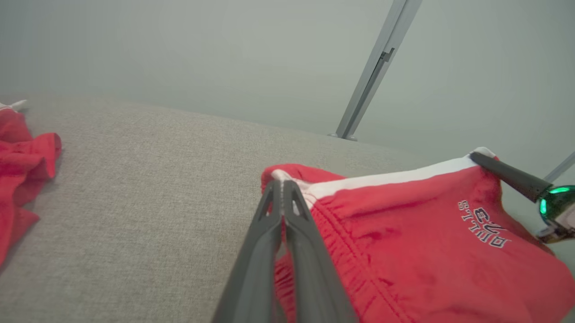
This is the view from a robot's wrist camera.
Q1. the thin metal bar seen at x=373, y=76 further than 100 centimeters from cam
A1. no

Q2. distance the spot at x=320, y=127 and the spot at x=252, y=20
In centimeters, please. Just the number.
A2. 33.4

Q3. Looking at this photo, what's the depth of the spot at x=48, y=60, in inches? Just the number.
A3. 19.0

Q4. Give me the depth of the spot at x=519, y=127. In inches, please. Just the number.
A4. 29.7

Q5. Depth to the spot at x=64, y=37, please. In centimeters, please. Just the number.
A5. 46.1

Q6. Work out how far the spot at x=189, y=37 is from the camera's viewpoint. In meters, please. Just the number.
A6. 0.495

